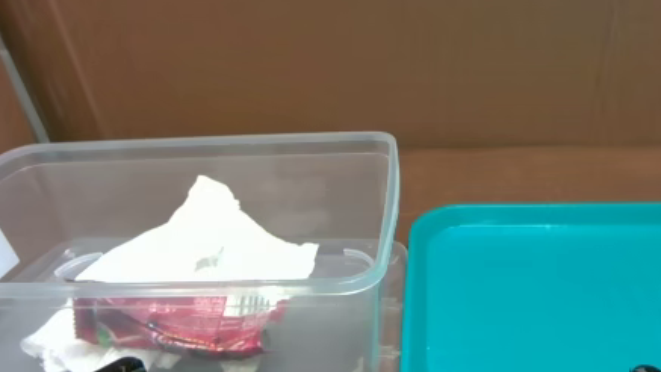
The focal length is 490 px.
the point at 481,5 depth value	52.8 cm.
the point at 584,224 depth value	41.1 cm.
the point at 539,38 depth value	53.0 cm.
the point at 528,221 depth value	42.2 cm.
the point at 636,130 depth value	55.4 cm.
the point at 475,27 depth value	54.0 cm.
